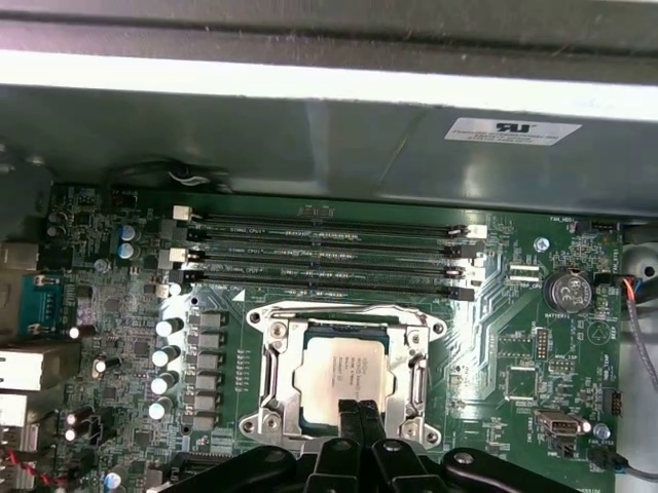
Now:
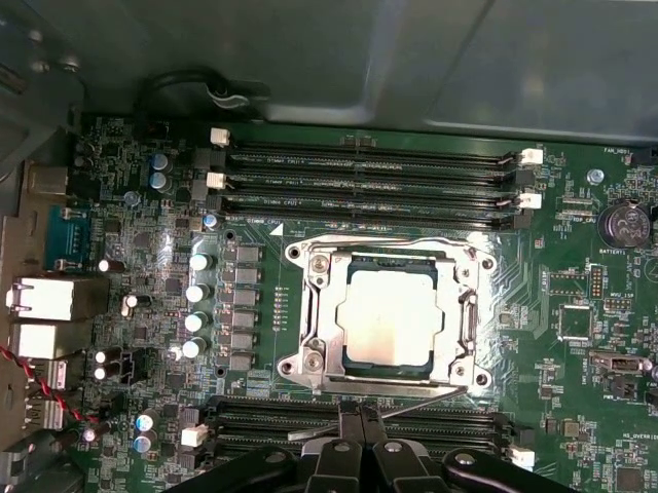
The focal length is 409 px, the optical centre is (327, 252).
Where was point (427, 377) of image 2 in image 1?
hidden
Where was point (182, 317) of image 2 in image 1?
[150, 379]
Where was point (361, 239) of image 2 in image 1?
[318, 305]
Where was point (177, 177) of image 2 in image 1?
[145, 245]
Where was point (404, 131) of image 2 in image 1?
[360, 202]
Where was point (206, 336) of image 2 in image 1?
[172, 395]
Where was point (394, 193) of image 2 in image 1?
[349, 262]
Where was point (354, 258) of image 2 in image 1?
[310, 324]
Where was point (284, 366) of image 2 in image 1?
[245, 424]
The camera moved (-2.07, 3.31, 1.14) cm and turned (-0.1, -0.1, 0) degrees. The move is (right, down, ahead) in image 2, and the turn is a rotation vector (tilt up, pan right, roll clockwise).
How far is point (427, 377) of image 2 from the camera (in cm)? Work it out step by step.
In image 1: hidden, so can't triangulate
Estimated depth ≈ 19.2 cm
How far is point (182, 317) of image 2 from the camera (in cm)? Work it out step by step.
In image 1: (150, 379)
Lens distortion: small
Corrected for the turn = (150, 379) rotated by (0.1, 0.1, 0) degrees = (151, 378)
Shift in y = 378 - 317 = 61 px
Pixels from centre = 378 - 252 = 126 px
Depth = (focal length · move down - pixels from centre · move ahead) / shift = (409 · 3.31 - 126 · 1.14) / 61 = (1353.79 - 143.64) / 61 = 1210.15 / 61 = 19.8 cm
